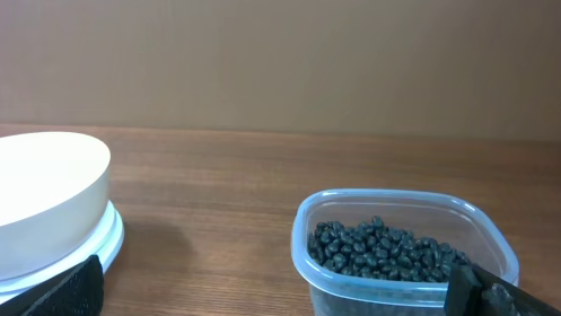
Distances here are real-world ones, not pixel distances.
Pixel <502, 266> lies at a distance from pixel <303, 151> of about 34 cm.
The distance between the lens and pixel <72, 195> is 27 cm.
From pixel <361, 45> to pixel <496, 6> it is 19 cm.
